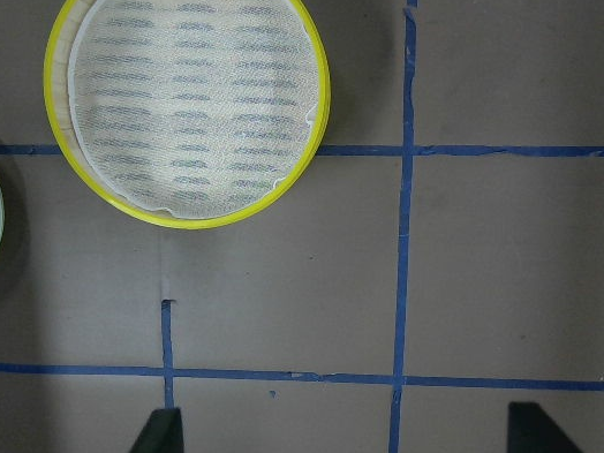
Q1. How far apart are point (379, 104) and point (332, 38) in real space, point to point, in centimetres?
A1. Estimated: 7.7 centimeters.

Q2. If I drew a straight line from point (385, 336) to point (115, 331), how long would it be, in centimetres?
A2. approx 28.7 centimeters

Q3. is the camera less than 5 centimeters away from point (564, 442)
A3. Nope.

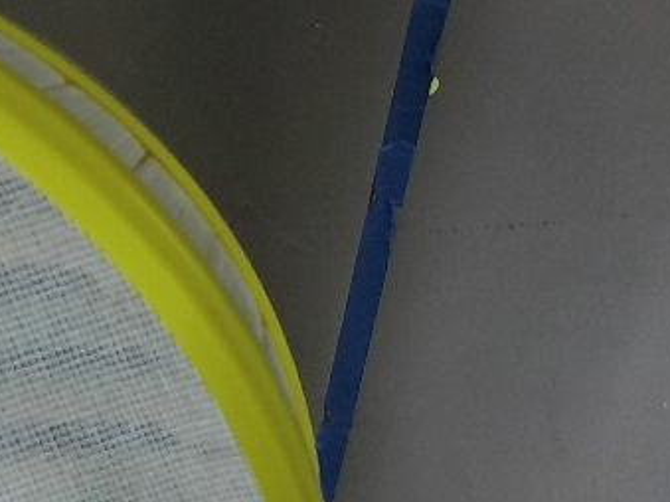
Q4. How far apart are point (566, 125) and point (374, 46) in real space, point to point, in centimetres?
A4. Estimated: 6.1 centimeters.

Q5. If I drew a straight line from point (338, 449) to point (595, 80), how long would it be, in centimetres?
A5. approx 13.5 centimeters

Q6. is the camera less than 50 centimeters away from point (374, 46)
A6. Yep.

